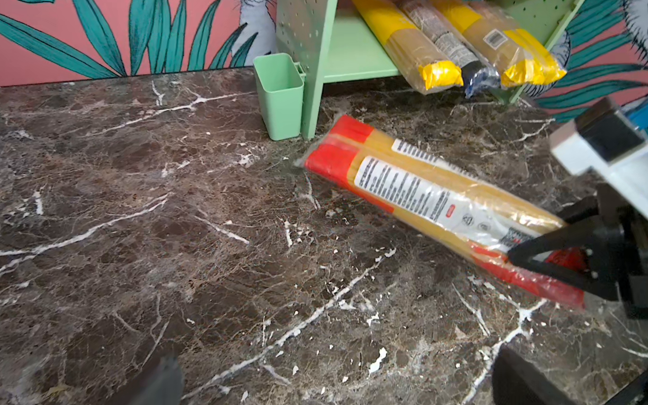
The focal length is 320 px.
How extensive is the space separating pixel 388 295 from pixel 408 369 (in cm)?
8.0

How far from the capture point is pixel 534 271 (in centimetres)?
29.1

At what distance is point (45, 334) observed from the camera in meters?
0.34

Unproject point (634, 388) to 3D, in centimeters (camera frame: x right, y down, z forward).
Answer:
(38.1, 21.3, 38.9)

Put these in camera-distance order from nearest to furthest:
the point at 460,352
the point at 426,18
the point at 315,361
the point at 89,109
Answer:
the point at 315,361
the point at 460,352
the point at 89,109
the point at 426,18

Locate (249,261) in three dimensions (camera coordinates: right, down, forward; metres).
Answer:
(-0.094, 0.069, 0.411)

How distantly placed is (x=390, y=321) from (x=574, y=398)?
0.743ft

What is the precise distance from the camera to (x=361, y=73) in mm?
478

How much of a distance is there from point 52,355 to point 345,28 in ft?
1.88

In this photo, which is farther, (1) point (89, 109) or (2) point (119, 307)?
(1) point (89, 109)

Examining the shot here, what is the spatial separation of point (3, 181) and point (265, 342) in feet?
1.32

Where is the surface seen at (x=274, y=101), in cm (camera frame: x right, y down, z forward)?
(-7.3, -14.1, 46.7)

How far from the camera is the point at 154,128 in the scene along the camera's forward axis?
20.55 inches

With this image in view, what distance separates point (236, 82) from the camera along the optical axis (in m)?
0.62

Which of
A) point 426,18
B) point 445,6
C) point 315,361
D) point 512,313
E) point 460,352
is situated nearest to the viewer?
point 315,361

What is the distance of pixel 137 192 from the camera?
45.1cm

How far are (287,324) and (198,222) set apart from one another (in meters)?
0.18

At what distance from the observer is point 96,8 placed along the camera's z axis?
0.52 meters

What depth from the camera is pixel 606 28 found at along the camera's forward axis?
64.5 cm

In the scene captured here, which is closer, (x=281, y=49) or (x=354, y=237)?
(x=354, y=237)

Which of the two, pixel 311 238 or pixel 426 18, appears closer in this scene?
pixel 311 238

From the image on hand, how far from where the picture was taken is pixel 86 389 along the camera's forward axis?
321mm

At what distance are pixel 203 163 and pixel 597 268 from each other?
0.48 metres
